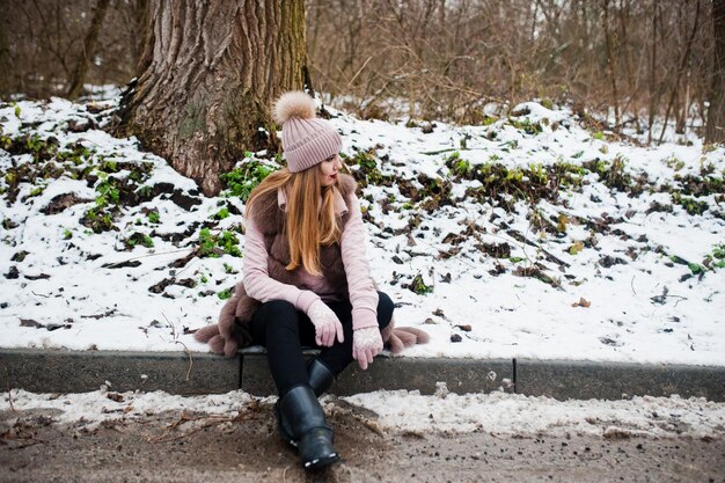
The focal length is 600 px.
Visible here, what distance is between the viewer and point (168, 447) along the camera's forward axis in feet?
9.17

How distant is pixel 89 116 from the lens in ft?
18.5

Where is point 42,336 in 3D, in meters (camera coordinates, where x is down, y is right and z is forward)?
(0.55, -1.86, 3.47)

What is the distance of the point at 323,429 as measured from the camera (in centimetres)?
264

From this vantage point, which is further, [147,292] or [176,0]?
[176,0]

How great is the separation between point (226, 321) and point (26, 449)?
1098 mm

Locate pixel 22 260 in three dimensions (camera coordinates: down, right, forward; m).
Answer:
(0.14, -2.50, 4.39)

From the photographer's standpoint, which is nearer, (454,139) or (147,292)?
(147,292)

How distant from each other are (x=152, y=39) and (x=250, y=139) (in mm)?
1285

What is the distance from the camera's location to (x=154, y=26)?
5.28 meters

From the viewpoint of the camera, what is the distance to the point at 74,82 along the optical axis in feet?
32.0

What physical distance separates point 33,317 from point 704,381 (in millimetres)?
4010

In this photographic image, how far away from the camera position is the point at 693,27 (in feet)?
27.4

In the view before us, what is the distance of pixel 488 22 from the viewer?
27.2ft

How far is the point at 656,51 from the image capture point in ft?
30.1

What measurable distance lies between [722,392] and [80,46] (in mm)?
10625

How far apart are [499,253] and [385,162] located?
1434 millimetres

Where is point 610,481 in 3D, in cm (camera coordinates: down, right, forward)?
(103, 107, 256)

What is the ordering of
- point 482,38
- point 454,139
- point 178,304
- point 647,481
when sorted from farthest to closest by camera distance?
point 482,38 > point 454,139 > point 178,304 > point 647,481

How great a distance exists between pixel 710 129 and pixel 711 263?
2984 mm

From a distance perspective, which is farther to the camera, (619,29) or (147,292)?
(619,29)

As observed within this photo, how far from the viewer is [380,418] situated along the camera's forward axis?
3.12m

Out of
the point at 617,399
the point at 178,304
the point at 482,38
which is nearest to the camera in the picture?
the point at 617,399
